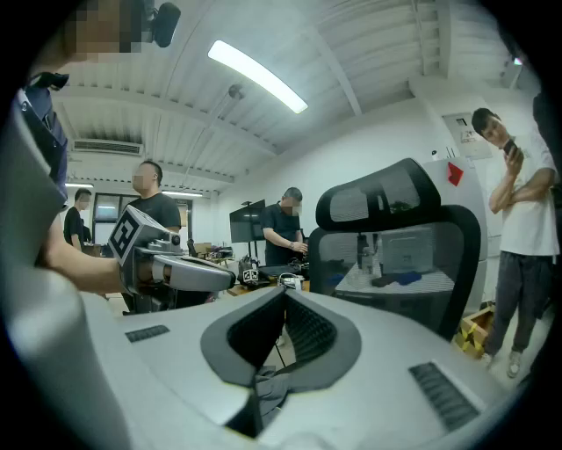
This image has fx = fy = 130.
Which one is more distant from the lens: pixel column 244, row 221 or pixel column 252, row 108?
Pixel column 244, row 221

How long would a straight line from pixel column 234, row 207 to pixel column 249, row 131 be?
2.32 m

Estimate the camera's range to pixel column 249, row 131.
2.00 m

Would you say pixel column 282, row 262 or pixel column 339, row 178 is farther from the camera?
Pixel column 339, row 178

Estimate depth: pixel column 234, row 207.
3.82 m

